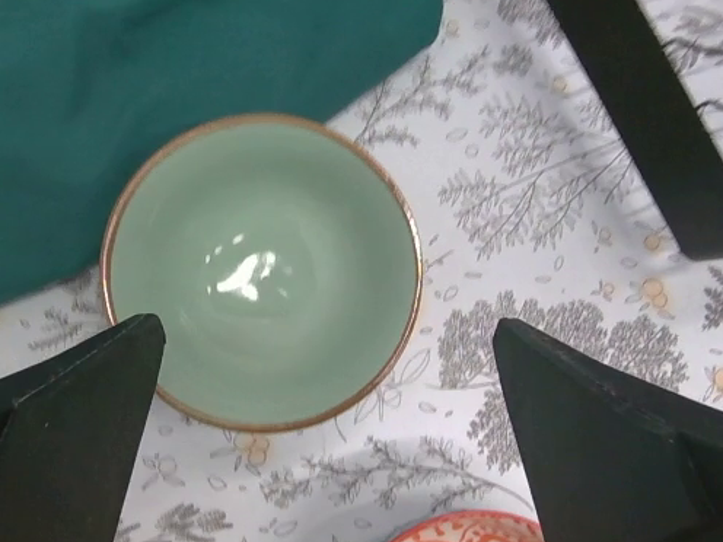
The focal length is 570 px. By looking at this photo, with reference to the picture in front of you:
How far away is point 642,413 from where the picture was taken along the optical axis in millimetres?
87

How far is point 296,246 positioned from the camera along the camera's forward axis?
0.828 ft

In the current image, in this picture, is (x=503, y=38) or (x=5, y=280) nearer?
(x=5, y=280)

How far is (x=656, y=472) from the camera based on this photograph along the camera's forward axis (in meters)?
0.079

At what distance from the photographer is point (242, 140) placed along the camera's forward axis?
220 millimetres

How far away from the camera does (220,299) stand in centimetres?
24.8

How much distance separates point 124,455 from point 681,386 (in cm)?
28.2

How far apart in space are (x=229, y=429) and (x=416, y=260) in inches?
3.68

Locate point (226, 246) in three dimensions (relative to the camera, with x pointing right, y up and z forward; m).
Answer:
(-0.058, 0.010, 0.244)

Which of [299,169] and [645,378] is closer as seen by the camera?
[299,169]

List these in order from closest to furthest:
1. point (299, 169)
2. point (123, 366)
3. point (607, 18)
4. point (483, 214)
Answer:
1. point (123, 366)
2. point (299, 169)
3. point (607, 18)
4. point (483, 214)

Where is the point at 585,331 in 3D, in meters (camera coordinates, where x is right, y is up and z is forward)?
(0.114, -0.031, 0.297)

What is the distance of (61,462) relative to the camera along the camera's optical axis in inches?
3.74

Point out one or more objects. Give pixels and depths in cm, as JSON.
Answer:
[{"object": "pale green bowl", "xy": [260, 271], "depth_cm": 25.2}]

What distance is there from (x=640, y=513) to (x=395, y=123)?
236mm

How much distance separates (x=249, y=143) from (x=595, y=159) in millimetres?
187

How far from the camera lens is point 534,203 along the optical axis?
29.8 centimetres

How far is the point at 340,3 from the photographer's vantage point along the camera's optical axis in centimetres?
24.6
